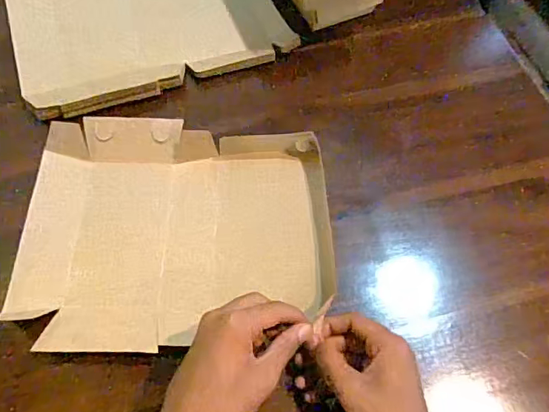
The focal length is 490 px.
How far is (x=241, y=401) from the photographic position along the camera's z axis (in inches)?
13.92

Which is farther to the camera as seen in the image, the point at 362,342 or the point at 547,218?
the point at 547,218

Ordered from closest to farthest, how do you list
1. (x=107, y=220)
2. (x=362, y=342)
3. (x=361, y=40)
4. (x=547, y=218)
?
(x=362, y=342) → (x=547, y=218) → (x=107, y=220) → (x=361, y=40)

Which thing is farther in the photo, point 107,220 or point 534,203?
point 107,220

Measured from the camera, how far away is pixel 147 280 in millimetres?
491

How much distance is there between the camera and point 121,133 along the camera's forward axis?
1.771 feet

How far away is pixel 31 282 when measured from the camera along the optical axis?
0.474 m

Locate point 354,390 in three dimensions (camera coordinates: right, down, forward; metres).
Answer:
(0.063, 0.147, 0.390)

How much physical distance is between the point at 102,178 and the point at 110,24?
241 mm

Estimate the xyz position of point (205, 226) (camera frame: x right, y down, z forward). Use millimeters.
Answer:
(-72, 21, 518)

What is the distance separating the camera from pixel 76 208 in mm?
518

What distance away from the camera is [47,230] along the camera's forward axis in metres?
0.501

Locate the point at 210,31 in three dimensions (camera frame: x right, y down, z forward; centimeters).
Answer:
(-8.4, -23.0, 65.1)

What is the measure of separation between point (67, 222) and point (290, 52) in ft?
1.054

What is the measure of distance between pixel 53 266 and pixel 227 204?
0.180 m

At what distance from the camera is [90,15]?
25.65 inches

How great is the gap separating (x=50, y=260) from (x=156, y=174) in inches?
5.40

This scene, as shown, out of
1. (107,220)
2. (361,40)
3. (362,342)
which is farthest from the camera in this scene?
(361,40)

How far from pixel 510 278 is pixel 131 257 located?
0.378 meters

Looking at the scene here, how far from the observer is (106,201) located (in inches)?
20.75

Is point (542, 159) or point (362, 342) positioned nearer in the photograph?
point (362, 342)

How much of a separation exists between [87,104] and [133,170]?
94 mm

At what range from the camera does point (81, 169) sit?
536 millimetres
